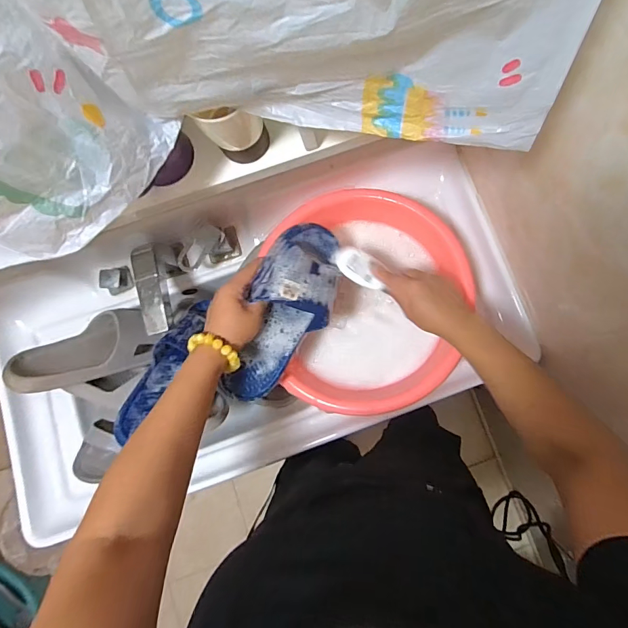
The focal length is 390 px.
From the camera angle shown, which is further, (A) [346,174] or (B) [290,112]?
(A) [346,174]

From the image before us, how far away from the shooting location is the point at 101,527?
38.1 centimetres

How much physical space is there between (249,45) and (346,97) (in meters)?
0.11

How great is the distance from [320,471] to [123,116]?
482 millimetres

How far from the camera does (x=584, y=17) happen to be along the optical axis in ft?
0.70

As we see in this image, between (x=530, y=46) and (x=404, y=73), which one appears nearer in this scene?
(x=530, y=46)

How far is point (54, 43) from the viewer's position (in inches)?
11.24

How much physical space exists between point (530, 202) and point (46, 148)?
52.5cm

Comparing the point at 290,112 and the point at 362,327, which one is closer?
the point at 290,112

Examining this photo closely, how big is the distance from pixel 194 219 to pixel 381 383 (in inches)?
17.74

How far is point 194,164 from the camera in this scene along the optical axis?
48.2 centimetres

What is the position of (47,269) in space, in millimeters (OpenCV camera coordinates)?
(-447, -82, 752)

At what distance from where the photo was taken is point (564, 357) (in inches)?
21.92

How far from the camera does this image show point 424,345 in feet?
2.07

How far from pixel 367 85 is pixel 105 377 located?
2.136 feet

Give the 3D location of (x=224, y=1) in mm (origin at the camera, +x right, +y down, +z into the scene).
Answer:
(-47, -174, 216)

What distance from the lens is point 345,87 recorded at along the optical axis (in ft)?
1.05

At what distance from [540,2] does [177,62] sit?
0.795ft

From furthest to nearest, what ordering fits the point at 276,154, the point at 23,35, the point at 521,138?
the point at 276,154 > the point at 521,138 > the point at 23,35

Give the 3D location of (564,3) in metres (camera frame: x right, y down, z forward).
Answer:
(0.157, -0.196, 0.213)

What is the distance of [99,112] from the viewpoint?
33.3 centimetres

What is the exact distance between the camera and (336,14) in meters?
0.22

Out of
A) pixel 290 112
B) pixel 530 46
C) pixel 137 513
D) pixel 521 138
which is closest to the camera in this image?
pixel 530 46
